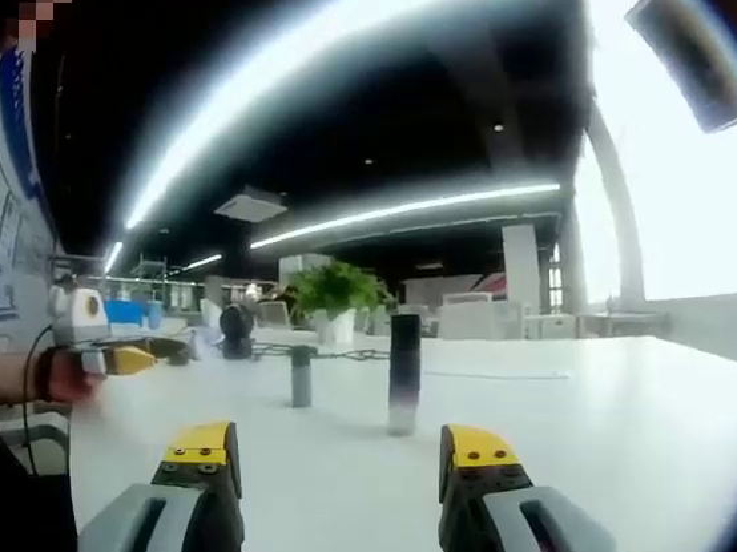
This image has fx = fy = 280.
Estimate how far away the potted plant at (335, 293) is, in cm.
102.0
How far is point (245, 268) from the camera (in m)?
4.982
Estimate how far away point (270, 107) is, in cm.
204.6
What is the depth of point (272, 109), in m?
2.083
